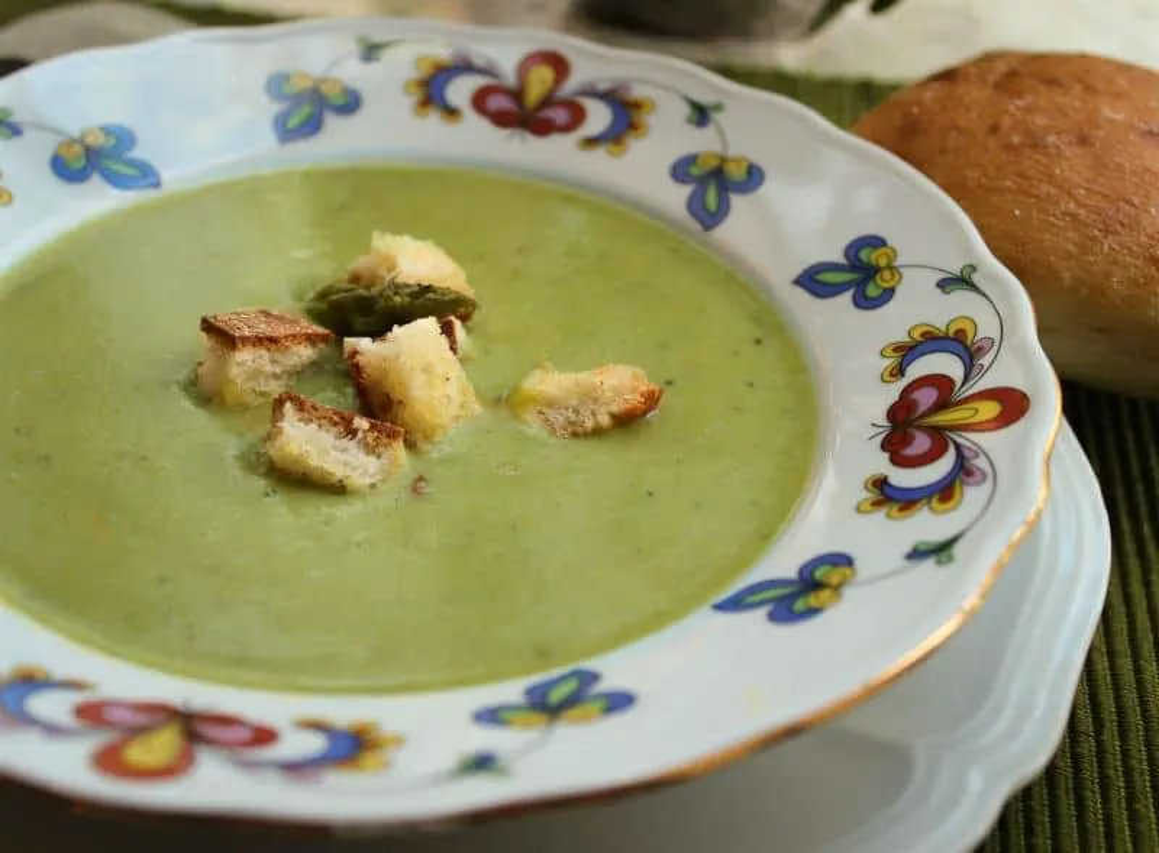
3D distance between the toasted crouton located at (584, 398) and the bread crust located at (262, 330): 0.06 metres
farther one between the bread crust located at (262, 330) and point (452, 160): point (452, 160)
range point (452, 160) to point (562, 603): 0.14 metres
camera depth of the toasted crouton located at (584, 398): 0.36 metres
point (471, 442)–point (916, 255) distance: 0.09 metres
